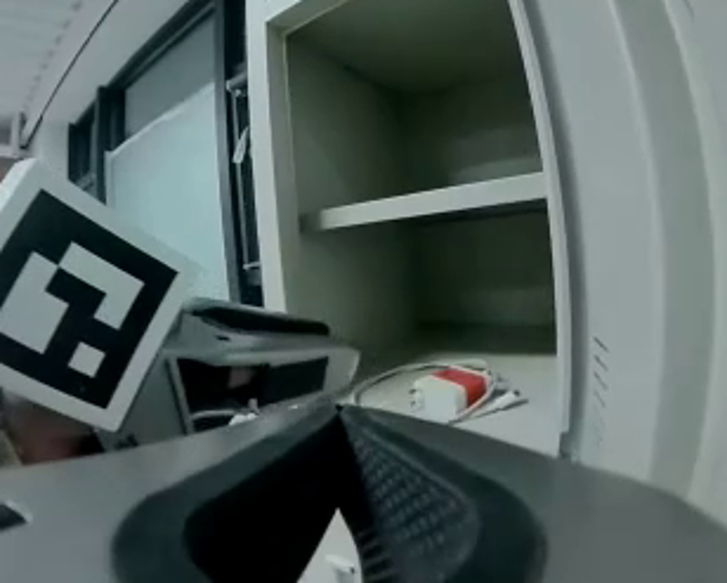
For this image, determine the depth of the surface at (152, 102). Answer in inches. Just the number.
77.3
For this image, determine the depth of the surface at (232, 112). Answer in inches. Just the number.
53.1
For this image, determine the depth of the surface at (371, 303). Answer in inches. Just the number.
20.5
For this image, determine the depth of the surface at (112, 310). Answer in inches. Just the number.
3.8
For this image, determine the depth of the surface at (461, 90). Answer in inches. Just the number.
23.4
